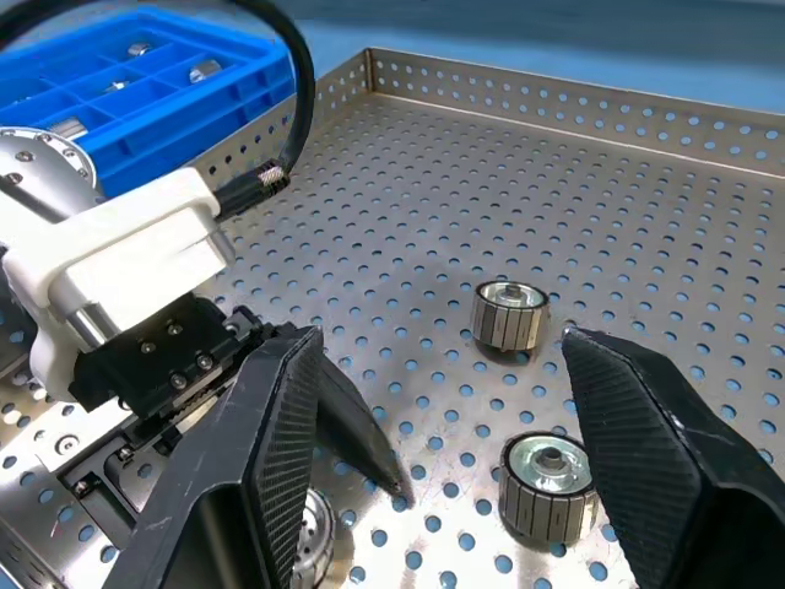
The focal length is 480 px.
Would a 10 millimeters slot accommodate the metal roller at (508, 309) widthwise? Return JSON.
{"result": false}
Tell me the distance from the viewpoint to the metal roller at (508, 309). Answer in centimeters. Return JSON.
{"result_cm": 22.1}
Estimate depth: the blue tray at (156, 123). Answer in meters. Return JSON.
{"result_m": 0.321}
